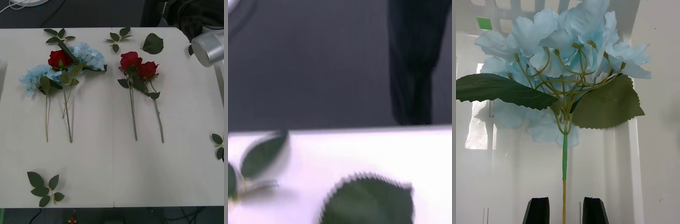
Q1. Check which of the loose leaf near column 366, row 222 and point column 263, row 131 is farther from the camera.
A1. point column 263, row 131

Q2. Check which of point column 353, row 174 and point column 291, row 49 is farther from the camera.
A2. point column 291, row 49

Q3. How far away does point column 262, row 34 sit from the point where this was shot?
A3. 159 centimetres

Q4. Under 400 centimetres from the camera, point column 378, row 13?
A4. yes

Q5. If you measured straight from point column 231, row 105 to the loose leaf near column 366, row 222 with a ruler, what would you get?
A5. 117 centimetres

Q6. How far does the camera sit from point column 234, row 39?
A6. 160 centimetres

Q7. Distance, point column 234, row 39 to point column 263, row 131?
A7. 57 centimetres

